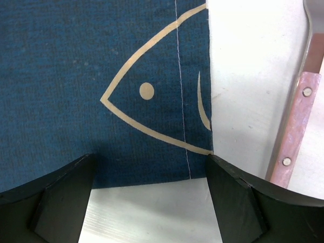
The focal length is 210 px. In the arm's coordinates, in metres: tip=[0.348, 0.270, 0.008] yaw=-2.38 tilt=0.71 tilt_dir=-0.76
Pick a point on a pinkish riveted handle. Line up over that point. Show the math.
Pinkish riveted handle: at (296, 127)
Going straight down, the gripper lands at: (149, 158)
Error right in the picture ≈ 0.100 m
Error up in the picture ≈ 0.022 m
Picture right, in the arm's axes = (cos(yaw), sin(yaw)) = (cos(-2.38), sin(-2.38)) = (-0.724, -0.690)
Picture up, in the arm's axes = (-sin(yaw), cos(yaw)) = (0.690, -0.724)
Move = error right × picture right + error up × picture up = 0.100 × (-0.724, -0.690) + 0.022 × (0.690, -0.724) = (-0.057, -0.085) m
Goal = tip + move = (0.348, 0.270) + (-0.057, -0.085) = (0.291, 0.185) m
Length of the move = √((-0.057)² + (-0.085)²) = 0.102 m
Lined up before moving (within 0.02 m)? 0.102 ≥ 0.02, so no
